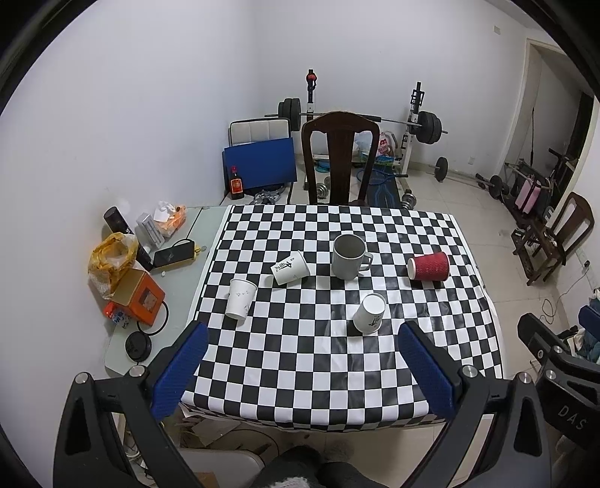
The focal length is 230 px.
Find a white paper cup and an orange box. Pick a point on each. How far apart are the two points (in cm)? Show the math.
White paper cup: pixel (240, 299), depth ≈ 52.4 cm
Orange box: pixel (138, 296), depth ≈ 48.0 cm
Gap in the image plane ≈ 27.6 cm
Depth gap = 52.4 − 48.0 = 4.4 cm
Total distance = √(gap in the image plane² + depth gap²) = √(27.6² + 4.4²) = 27.9 cm
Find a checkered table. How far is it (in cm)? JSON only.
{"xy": [300, 368], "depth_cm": 46.8}
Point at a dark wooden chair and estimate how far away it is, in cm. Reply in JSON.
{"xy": [339, 158], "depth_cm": 114.8}
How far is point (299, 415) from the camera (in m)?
0.398
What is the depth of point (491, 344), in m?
0.446
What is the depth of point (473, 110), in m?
1.602
